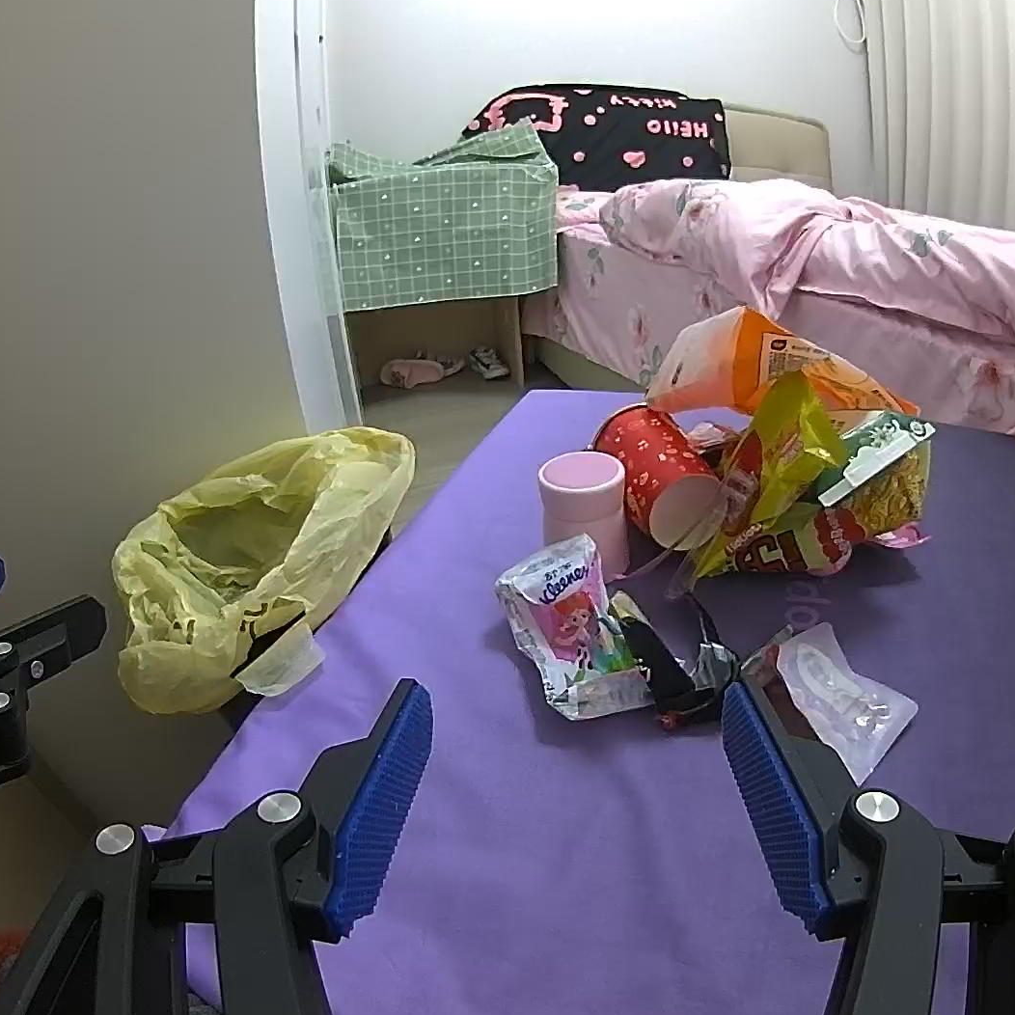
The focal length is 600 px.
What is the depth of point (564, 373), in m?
1.892
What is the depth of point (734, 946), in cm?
17.6
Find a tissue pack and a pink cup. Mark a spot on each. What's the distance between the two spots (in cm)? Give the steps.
Tissue pack: at (570, 625), depth ≈ 30.0 cm
Pink cup: at (584, 500), depth ≈ 32.5 cm
Offset in the image plane ≈ 6.5 cm
Depth offset = 32.5 - 30.0 = 2.5 cm
Straight-line distance = √(offset in the image plane² + depth offset²) = √(6.5² + 2.5²) = 7.0 cm
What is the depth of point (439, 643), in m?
0.323
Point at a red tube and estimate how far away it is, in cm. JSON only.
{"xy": [659, 471], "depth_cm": 33.3}
